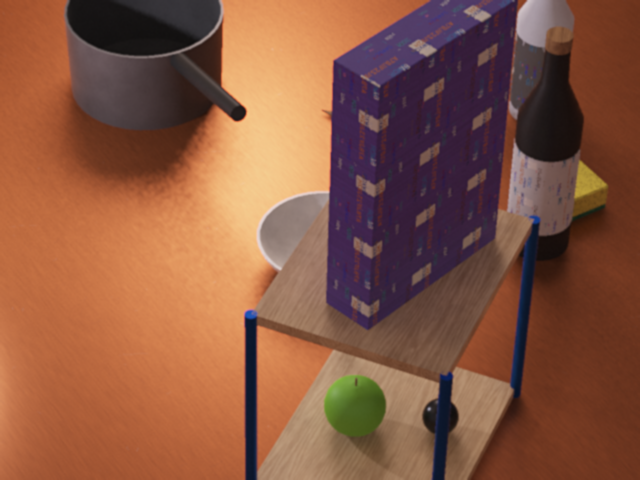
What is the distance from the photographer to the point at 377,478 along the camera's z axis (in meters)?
2.309

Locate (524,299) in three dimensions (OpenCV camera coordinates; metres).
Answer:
(0.216, 0.063, 2.323)

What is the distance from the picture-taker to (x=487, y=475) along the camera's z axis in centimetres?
233.3

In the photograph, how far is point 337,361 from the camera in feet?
8.005

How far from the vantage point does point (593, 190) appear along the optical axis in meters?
2.637

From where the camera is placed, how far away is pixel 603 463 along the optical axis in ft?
7.707

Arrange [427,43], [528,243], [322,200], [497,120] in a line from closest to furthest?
1. [427,43]
2. [497,120]
3. [528,243]
4. [322,200]

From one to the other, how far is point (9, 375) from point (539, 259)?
636 millimetres

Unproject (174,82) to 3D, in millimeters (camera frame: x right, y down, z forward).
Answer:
(-180, -195, 2724)

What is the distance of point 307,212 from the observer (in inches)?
103.00

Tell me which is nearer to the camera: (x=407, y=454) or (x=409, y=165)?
(x=409, y=165)

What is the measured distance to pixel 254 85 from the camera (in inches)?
111.76

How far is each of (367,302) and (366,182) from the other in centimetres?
14.5

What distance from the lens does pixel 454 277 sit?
86.16 inches

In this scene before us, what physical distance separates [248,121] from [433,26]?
2.640 feet

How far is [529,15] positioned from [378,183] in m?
0.750

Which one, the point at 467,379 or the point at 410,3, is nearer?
the point at 467,379

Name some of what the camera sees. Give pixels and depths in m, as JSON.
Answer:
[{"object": "pot", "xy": [147, 79], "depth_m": 2.710}, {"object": "bottle", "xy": [548, 149], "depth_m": 2.482}]
